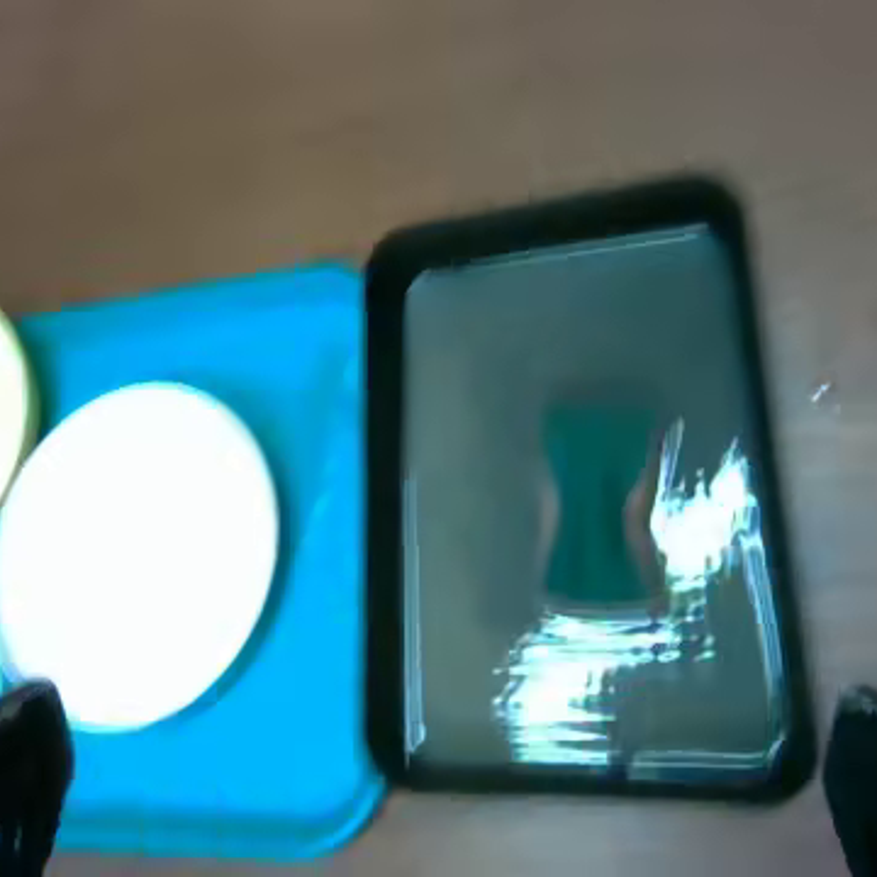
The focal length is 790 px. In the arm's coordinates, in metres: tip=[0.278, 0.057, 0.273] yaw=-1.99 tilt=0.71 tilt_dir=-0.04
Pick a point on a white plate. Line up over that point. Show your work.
White plate: pixel (135, 539)
Where the gripper would land: (636, 645)
Error right in the picture ~ -0.277 m
Error up in the picture ~ 0.054 m
Picture right, in the arm's axes = (cos(yaw), sin(yaw)) = (cos(-1.99), sin(-1.99)) = (-0.407, -0.913)
Picture up, in the arm's axes = (-sin(yaw), cos(yaw)) = (0.913, -0.407)
Move = error right * picture right + error up * picture up = -0.277 * (-0.407, -0.913) + 0.054 * (0.913, -0.407) = (0.162, 0.231) m
Goal = tip + move = (0.278, 0.057) + (0.162, 0.231) = (0.440, 0.288) m
Length of the move = sqrt(0.162**2 + 0.231**2) = 0.282 m
Lined up already (within 0.02 m)? 0.282 >= 0.02, so no
